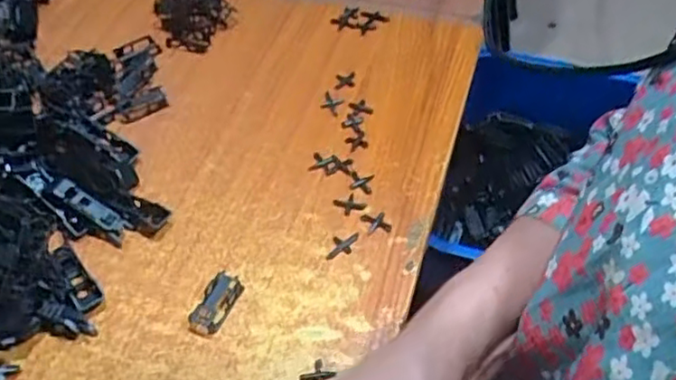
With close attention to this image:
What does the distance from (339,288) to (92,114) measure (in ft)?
0.869

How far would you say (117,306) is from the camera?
1.422ft

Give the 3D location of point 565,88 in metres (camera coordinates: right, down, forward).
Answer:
(0.409, -0.183, 1.169)

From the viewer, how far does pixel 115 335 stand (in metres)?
0.419

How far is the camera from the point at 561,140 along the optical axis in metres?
1.128

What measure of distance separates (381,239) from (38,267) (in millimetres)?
227

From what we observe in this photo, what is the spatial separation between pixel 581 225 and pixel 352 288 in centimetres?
17.8

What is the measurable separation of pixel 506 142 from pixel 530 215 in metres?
0.792

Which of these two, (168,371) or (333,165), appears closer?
(168,371)

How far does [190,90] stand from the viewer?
1.849ft

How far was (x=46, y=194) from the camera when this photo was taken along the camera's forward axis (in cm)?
46.5

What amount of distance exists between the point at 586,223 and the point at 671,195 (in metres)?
0.053

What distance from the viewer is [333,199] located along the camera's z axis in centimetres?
48.8

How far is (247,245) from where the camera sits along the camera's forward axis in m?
0.463

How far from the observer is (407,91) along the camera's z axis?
566mm

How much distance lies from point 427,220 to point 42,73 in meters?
0.363

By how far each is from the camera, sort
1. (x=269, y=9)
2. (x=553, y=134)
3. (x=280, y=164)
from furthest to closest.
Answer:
1. (x=553, y=134)
2. (x=269, y=9)
3. (x=280, y=164)

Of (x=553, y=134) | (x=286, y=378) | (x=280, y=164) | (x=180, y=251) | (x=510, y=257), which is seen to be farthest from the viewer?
(x=553, y=134)

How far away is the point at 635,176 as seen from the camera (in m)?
0.278

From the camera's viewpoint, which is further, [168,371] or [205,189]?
[205,189]

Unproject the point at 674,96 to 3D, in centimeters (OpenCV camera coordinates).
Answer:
(15.0, -4.2, 28.9)

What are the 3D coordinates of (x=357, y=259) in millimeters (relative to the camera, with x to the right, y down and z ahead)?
(14, 48, 453)

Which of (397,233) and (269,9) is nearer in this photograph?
(397,233)
